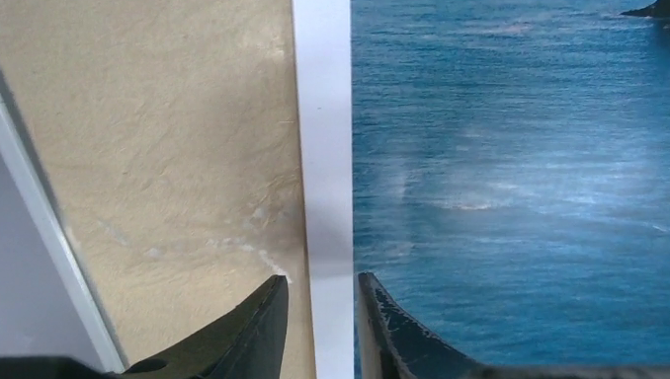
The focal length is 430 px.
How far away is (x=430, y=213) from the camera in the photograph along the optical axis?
0.151 metres

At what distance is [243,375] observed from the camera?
72mm

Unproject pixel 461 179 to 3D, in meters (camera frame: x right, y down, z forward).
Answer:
(0.044, -0.003, 0.145)

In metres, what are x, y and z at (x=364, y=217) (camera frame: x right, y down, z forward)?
(0.011, 0.010, 0.152)

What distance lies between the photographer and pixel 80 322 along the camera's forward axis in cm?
18.0

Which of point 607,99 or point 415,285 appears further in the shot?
point 415,285

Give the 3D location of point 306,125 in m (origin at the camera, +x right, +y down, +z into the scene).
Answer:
(-0.009, -0.021, 0.141)

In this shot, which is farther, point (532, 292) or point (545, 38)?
point (532, 292)

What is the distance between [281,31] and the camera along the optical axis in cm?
13.2

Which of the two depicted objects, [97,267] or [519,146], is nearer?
[519,146]

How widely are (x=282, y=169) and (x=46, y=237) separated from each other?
98 millimetres

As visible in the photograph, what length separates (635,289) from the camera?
0.158 metres

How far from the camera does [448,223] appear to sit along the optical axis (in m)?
0.152

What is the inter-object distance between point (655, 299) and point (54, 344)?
0.827 feet

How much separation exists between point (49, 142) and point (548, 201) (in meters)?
0.175

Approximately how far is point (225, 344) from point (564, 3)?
12.9 cm

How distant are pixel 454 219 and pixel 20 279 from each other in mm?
175

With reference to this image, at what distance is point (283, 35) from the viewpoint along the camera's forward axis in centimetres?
13.2

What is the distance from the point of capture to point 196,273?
0.167m

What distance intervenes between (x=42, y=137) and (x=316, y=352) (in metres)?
0.131

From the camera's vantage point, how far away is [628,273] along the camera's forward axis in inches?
6.11
